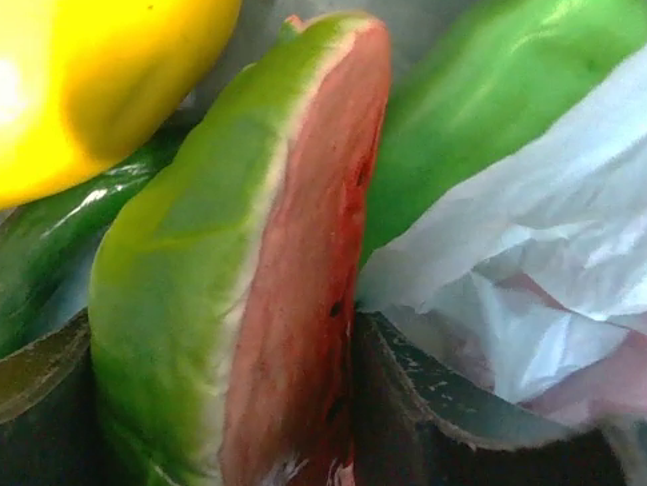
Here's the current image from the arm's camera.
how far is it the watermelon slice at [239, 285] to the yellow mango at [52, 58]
2.2 inches
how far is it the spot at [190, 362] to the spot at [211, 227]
0.7 inches
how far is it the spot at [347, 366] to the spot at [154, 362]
1.3 inches
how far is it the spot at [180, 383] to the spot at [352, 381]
1.1 inches
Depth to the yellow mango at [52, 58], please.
3.8 inches
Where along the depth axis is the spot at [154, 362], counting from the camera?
3.1 inches
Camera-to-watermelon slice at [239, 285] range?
3.0 inches
